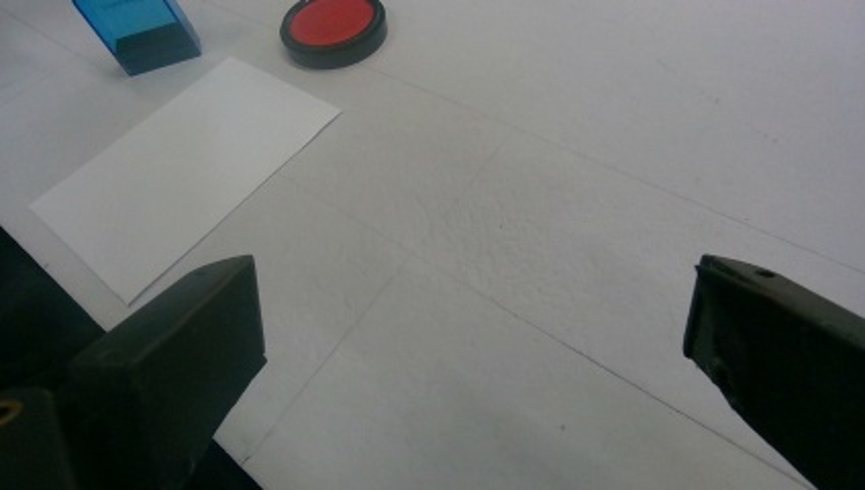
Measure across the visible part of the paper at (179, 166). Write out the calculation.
True span ≈ 14.7 cm
Endpoints: (79, 254), (278, 80)
Apparent span = √((278 − 79)² + (254 − 80)²) = 264 px
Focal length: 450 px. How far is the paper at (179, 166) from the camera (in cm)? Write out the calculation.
Depth = focal length × true span / apparent span = 450 × 14.7 / 264 = 25.1 cm
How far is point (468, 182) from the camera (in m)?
0.222
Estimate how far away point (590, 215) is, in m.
0.206
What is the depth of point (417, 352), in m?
0.181
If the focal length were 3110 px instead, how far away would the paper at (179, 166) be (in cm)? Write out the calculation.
Depth = focal length × true span / apparent span = 3110 × 14.7 / 264 = 173.2 cm
